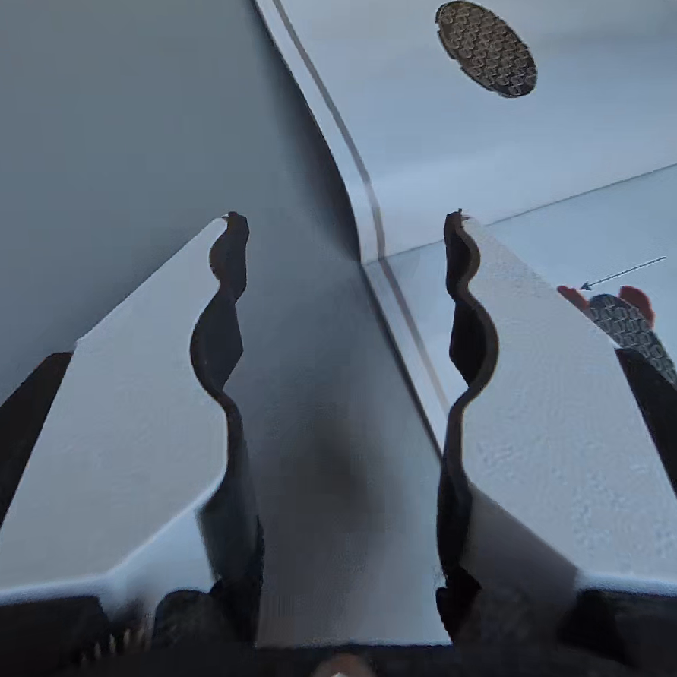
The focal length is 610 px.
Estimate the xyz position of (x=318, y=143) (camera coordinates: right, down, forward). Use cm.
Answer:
(-0.6, -6.0, 18.0)

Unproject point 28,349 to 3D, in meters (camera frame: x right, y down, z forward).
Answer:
(-0.076, 0.001, 0.153)

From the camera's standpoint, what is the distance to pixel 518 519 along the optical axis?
0.070 metres

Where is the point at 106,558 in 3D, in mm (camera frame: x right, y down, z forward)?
(-24, 22, 68)

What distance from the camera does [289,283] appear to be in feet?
0.554

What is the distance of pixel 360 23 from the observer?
0.186 metres

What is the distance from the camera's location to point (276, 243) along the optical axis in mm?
171

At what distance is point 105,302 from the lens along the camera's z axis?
0.159 meters

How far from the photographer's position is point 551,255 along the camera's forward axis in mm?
184

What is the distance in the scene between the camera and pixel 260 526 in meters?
0.152

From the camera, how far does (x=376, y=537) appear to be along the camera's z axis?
0.518ft

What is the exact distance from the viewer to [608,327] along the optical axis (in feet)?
0.594
